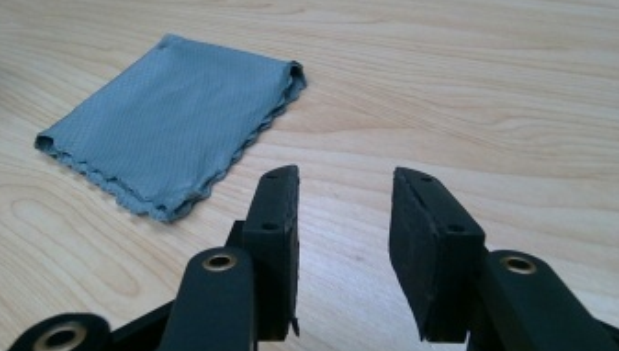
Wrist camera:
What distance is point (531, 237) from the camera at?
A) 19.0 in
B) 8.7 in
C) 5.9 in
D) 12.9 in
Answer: C) 5.9 in
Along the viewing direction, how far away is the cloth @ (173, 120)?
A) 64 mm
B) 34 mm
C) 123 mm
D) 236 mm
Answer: D) 236 mm
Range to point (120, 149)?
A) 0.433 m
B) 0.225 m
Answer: B) 0.225 m
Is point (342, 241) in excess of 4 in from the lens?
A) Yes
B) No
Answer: A) Yes
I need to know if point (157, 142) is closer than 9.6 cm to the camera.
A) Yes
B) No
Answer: B) No
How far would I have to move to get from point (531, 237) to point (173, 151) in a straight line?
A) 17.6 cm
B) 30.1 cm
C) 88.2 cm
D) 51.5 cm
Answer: A) 17.6 cm
